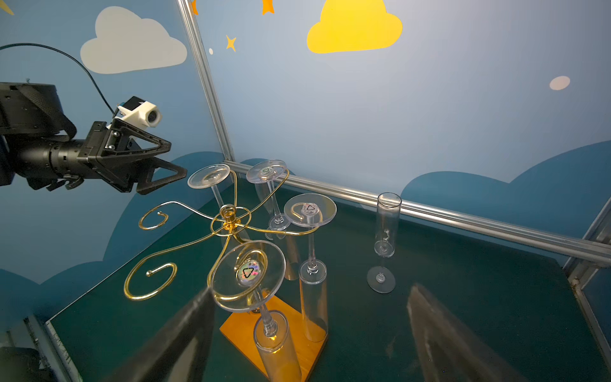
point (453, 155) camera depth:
571 millimeters.
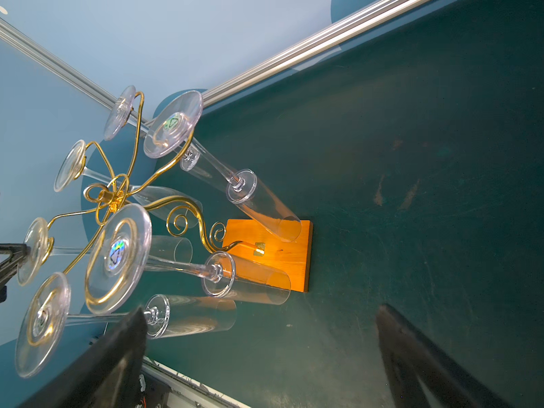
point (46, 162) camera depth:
644 millimeters.
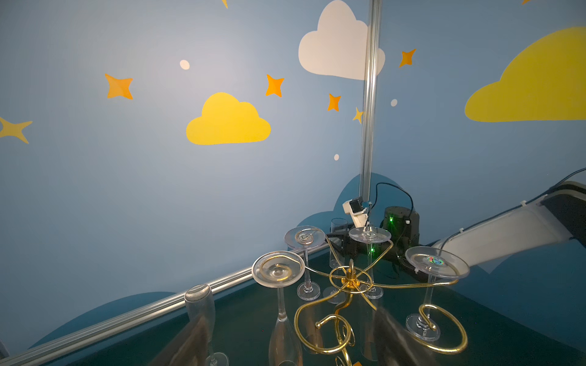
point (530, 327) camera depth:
580 millimeters.
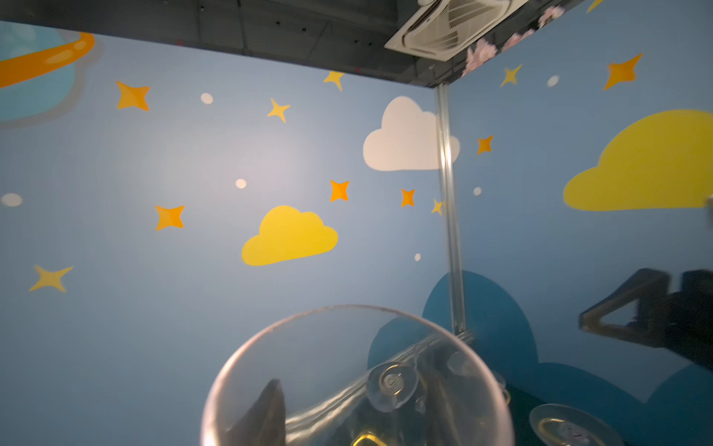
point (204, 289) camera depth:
539 millimeters.
